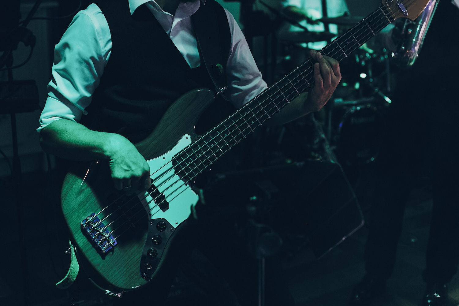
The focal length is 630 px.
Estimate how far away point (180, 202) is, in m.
1.507
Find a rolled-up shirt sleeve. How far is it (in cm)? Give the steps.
Pixel: (77, 66)
Opposite edges: (38, 131), (98, 7)
Size in the image = sqrt((98 - 38)^2 + (131 - 7)^2) = 138 px
True size ≈ 32.2 cm
Depth = focal length * true size / size in the image = 630 * 32.2 / 138 = 147.0 cm
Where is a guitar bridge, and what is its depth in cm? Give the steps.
Pixel: (98, 233)
Opposite edges: (87, 217), (110, 248)
Size in the image = sqrt((110 - 87)^2 + (248 - 217)^2) = 39 px
True size ≈ 9.0 cm
Depth = focal length * true size / size in the image = 630 * 9.0 / 39 = 145.4 cm
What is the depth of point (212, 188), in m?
1.281
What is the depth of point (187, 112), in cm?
152.8
